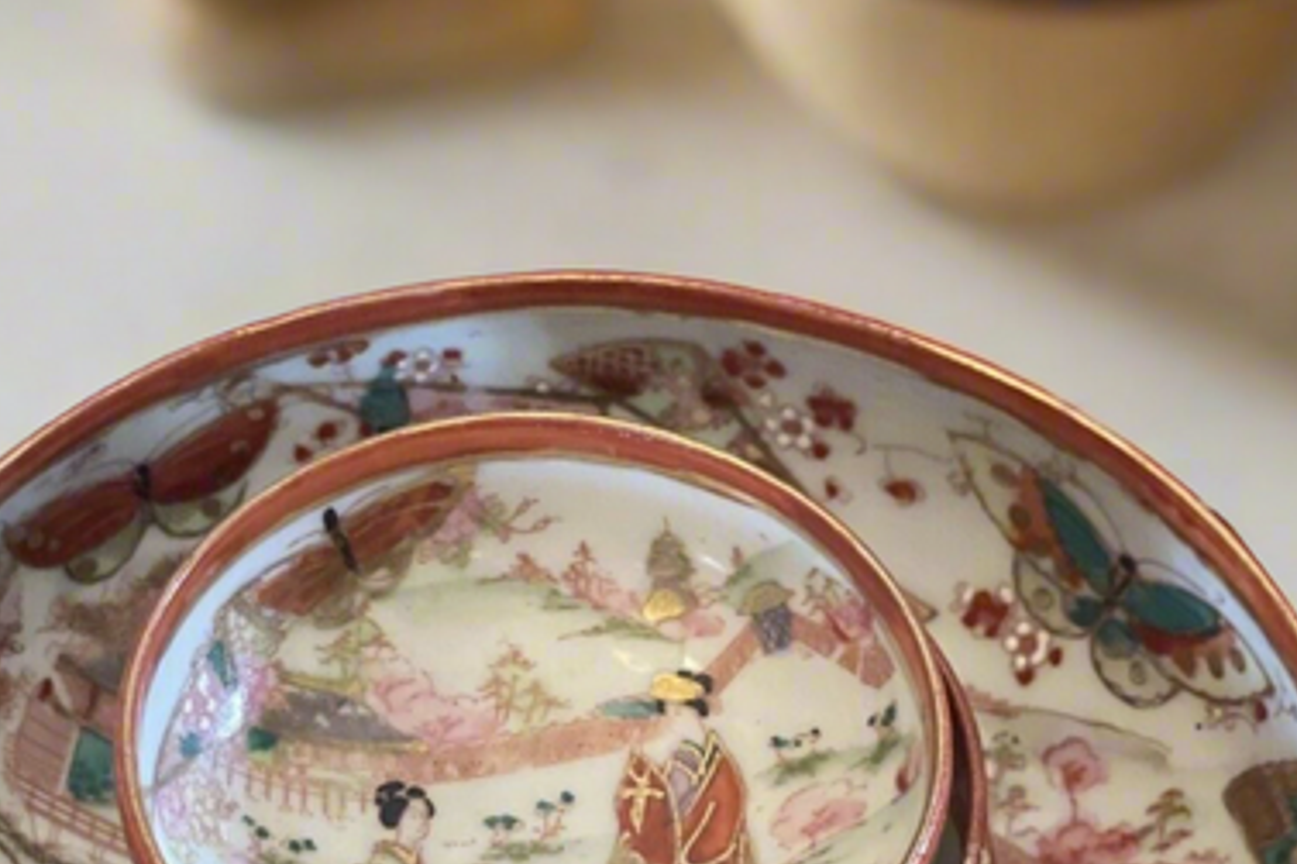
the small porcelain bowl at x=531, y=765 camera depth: 57.7 centimetres
